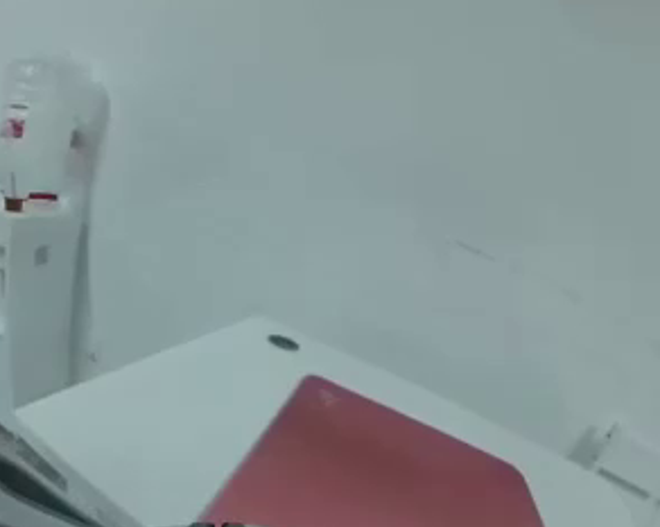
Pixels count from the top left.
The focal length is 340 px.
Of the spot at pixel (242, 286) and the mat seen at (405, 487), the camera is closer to the mat seen at (405, 487).
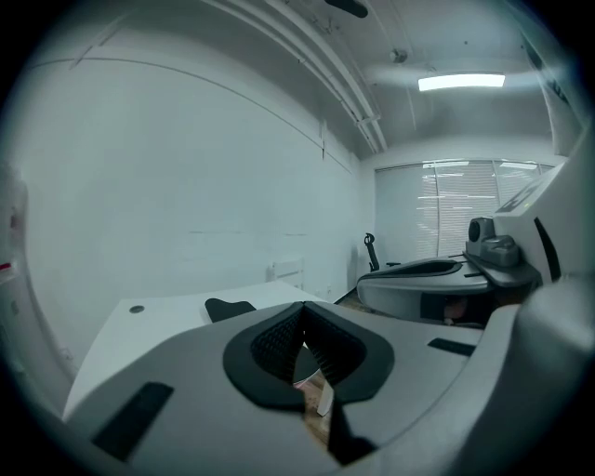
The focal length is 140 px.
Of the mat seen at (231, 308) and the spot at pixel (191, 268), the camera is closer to the mat seen at (231, 308).
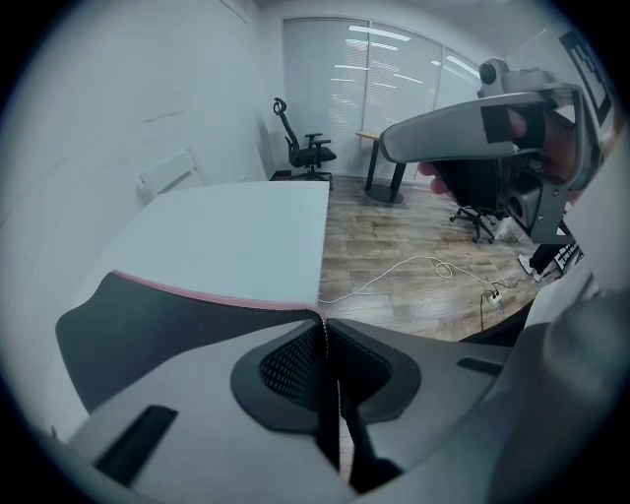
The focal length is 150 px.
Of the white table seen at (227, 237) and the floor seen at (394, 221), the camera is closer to the white table.
